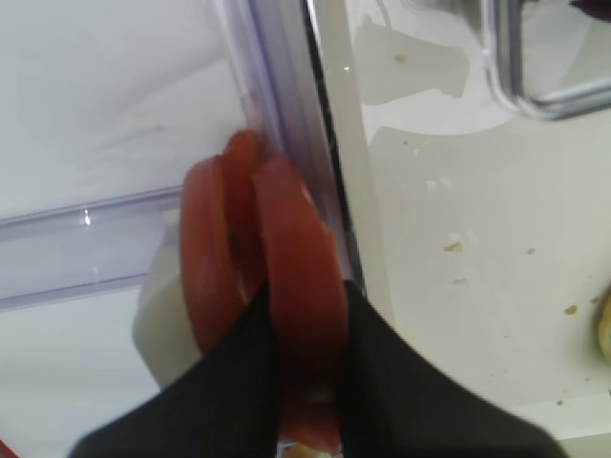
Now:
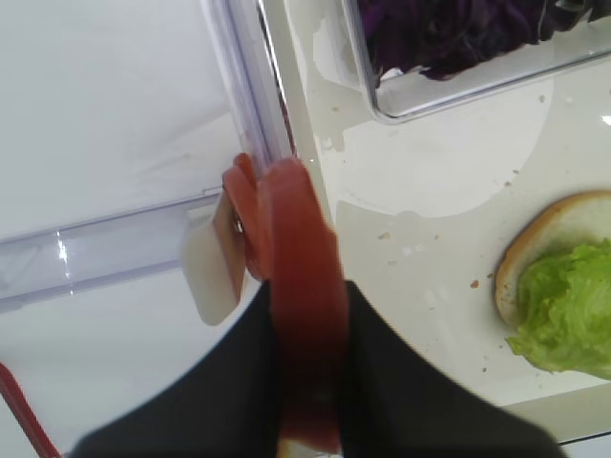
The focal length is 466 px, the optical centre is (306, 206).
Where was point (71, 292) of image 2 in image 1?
[6, 309]
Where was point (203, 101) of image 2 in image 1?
[179, 40]
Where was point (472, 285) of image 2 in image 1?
[567, 311]
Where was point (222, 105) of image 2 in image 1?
[211, 47]
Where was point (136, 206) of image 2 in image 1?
[83, 201]
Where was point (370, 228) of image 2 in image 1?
[435, 237]
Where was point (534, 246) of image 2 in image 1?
out of view
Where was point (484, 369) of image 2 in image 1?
[560, 402]
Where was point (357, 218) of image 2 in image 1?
[417, 223]
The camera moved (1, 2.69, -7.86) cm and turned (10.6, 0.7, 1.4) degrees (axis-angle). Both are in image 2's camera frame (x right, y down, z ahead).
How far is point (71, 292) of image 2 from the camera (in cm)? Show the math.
In image 1: (6, 309)
Lens distortion: small
With the camera's turn undone = (6, 309) rotated by (-10.6, -0.7, -1.4) degrees = (-18, 414)
Parallax in y = 414 − 292 = 122 px
Pixels from centre = 414 − 206 = 208 px
Depth = (focal length × move down − pixels from centre × move ahead) ÷ parallax = (466 × 2.69 − 208 × (-7.86)) ÷ 122 = (1253.54 − (-1634.88)) ÷ 122 = 2888.42 ÷ 122 = 23.7 cm
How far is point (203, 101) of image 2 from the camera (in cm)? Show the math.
In image 1: (179, 40)
Lens distortion: small
With the camera's turn undone = (179, 40) rotated by (-10.6, -0.7, -1.4) degrees = (176, 135)
Parallax in y = 135 − 101 = 34 px
Pixels from centre = 135 − 206 = -71 px
Depth = (focal length × move down − pixels from centre × move ahead) ÷ parallax = (466 × 2.69 − (-71) × (-7.86)) ÷ 34 = (1253.54 − 558.06) ÷ 34 = 695.48 ÷ 34 = 20.5 cm
